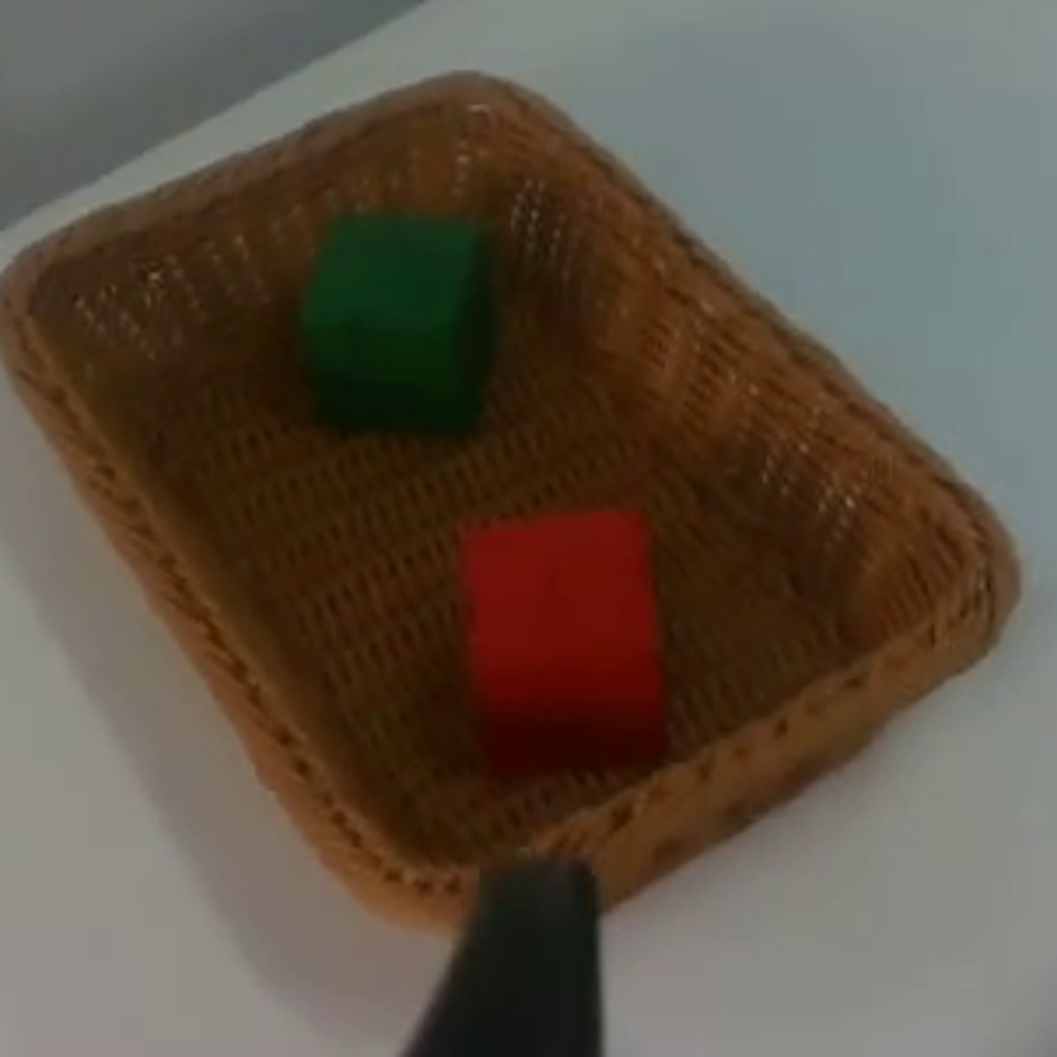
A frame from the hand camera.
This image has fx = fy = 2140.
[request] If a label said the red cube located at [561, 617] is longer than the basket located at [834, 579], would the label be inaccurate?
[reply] Yes
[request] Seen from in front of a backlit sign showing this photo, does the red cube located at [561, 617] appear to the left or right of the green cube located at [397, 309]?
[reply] Right
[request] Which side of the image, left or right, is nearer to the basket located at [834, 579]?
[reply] Right
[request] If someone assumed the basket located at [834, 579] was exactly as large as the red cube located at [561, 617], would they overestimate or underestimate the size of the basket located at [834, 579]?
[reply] Underestimate
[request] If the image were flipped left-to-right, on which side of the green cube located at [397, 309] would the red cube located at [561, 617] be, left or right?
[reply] Left
